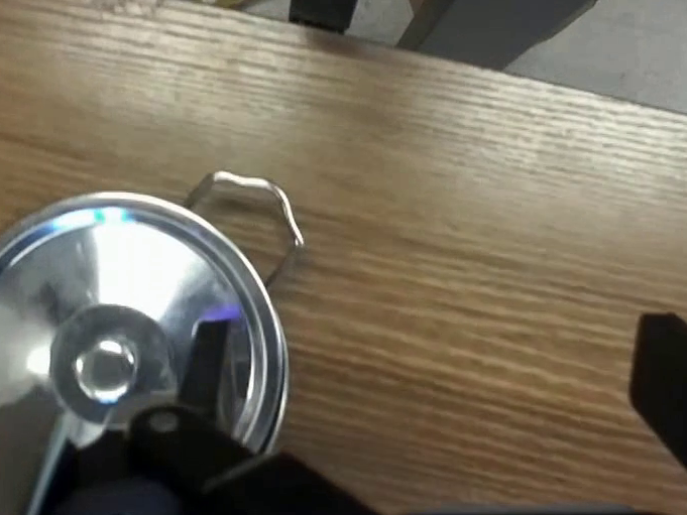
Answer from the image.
viewer distance to the spot at pixel [383, 123]: 25 centimeters
farther from viewpoint the spot at pixel [672, 2] vs the spot at pixel [678, 225]: The spot at pixel [672, 2]
estimated depth of the spot at pixel [587, 357]: 26 centimeters
the spot at pixel [447, 260] depth from viewpoint: 25 centimeters
measured distance the spot at pixel [178, 113] to the spot at pixel [447, 260]: 10 centimeters
the spot at pixel [478, 491] depth from viewpoint: 25 centimeters
the spot at pixel [178, 113] distance to camera: 25 centimeters
